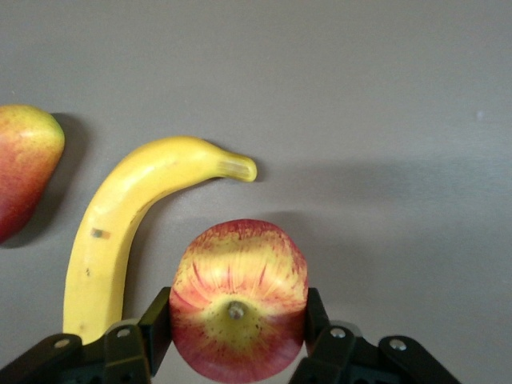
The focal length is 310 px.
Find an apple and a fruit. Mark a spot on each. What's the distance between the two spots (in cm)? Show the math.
Apple: at (238, 296), depth ≈ 12.9 cm
Fruit: at (30, 134), depth ≈ 19.8 cm
Offset in the image plane ≈ 16.1 cm
Depth offset = 19.8 - 12.9 = 6.9 cm
Straight-line distance = sqrt(offset in the image plane^2 + depth offset^2) = sqrt(16.1^2 + 6.9^2) = 17.5 cm
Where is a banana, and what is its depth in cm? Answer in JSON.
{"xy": [162, 167], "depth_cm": 20.1}
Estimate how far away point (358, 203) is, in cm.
22.9
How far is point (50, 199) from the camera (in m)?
0.241
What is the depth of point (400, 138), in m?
0.226
